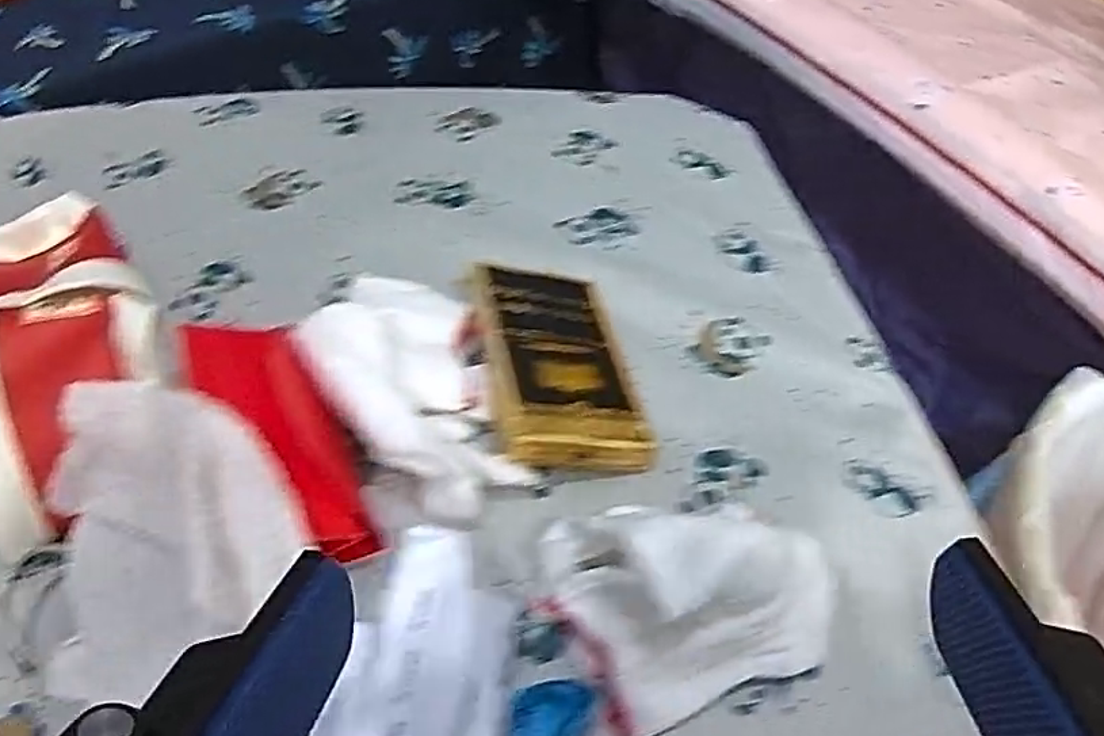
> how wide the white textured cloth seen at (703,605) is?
8.0 cm
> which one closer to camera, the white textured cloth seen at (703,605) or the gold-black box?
The white textured cloth
